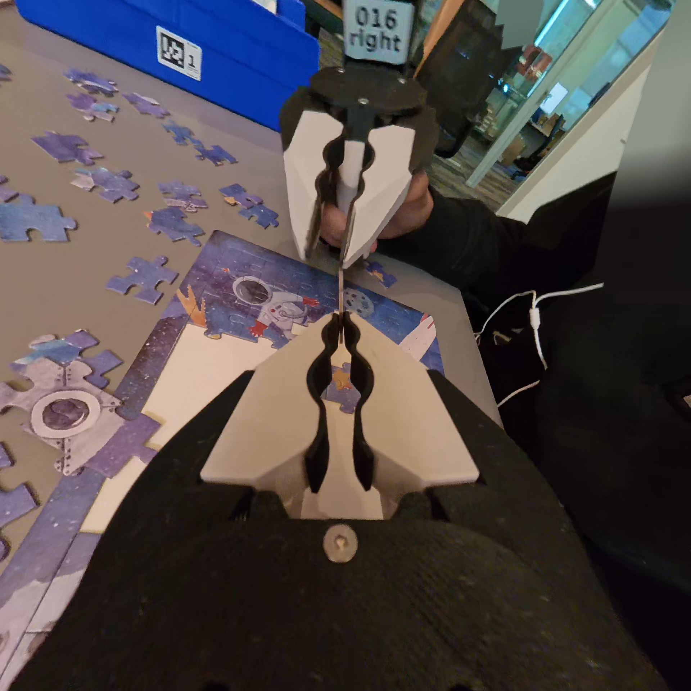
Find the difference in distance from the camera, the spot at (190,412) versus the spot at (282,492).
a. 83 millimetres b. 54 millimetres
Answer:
a
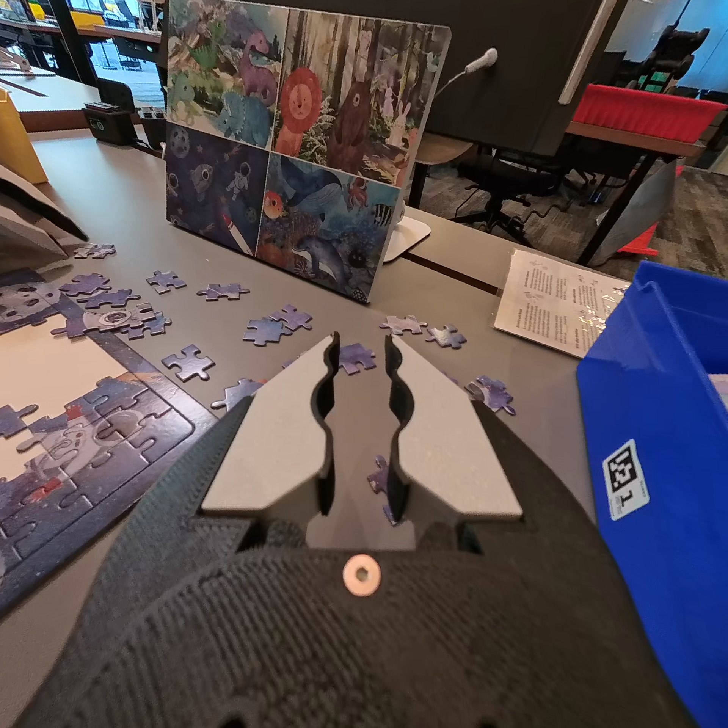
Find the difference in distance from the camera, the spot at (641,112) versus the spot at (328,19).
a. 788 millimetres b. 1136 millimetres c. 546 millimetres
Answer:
a
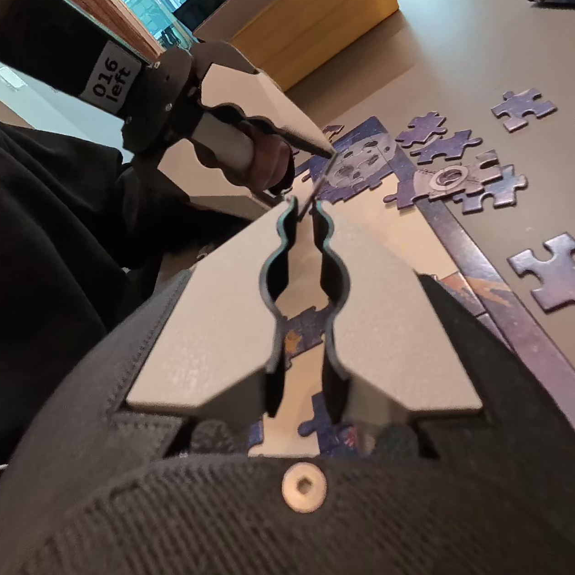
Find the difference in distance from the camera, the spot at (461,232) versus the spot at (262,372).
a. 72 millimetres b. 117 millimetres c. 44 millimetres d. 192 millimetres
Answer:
b
